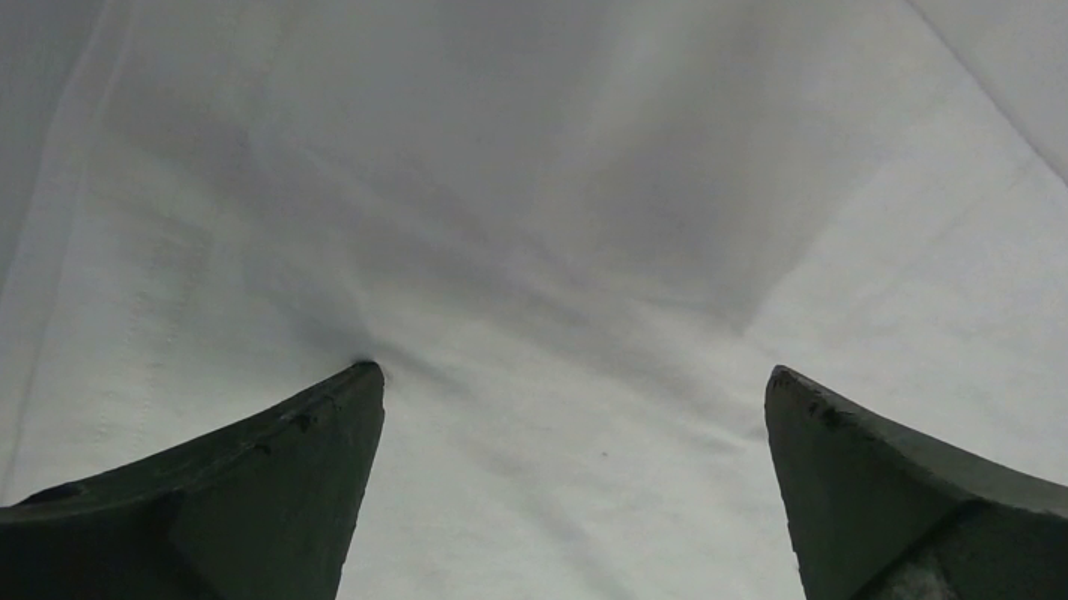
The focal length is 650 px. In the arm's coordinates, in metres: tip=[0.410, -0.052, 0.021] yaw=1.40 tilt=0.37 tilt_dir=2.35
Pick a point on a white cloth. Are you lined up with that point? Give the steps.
White cloth: at (585, 171)
Going straight down, the gripper lands at: (554, 333)
Error right in the image ≈ 0.008 m
Error up in the image ≈ 0.044 m
Image right, in the arm's axes = (cos(yaw), sin(yaw)) = (cos(1.40), sin(1.40)) = (0.170, 0.985)
Image up, in the arm's axes = (-sin(yaw), cos(yaw)) = (-0.985, 0.170)
Move = error right × image right + error up × image up = 0.008 × (0.170, 0.985) + 0.044 × (-0.985, 0.170) = (-0.042, 0.015) m
Target = tip + move = (0.410, -0.052) + (-0.042, 0.015) = (0.368, -0.037) m
Distance to move = √((-0.042)² + 0.015²) = 0.045 m
Lined up (within 0.02 m)? 0.045 ≥ 0.02, so no
